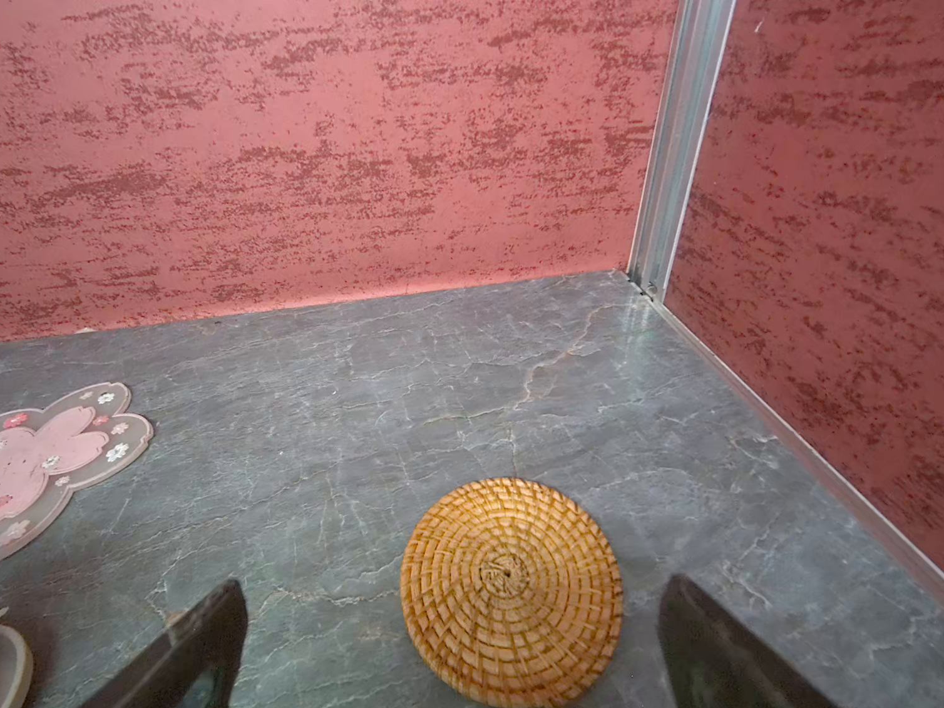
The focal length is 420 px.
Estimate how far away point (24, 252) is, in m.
0.414
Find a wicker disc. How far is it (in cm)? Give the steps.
Pixel: (509, 580)
Opposite edges: (400, 593), (621, 593)
Apparent span = 621 - 400 = 221 px
Real span ≈ 10.4 cm
Distance = focal length × real span / apparent span = 420 × 10.4 / 221 = 19.8 cm
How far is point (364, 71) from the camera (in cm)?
36.2
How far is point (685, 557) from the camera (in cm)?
21.3
